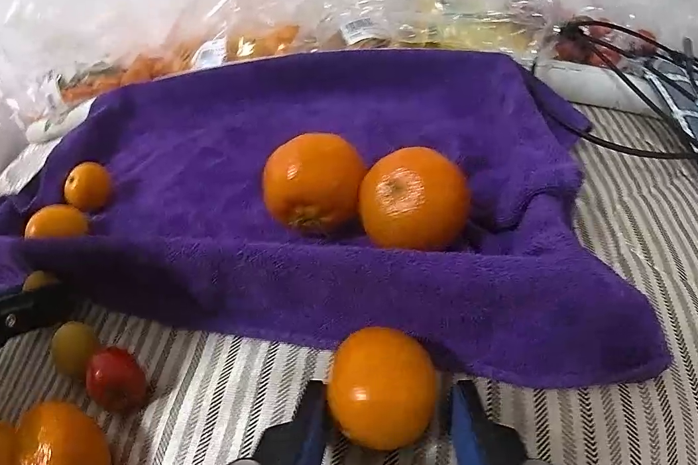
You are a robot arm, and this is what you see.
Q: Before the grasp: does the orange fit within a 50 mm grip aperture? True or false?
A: true
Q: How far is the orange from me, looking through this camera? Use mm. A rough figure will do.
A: 106 mm
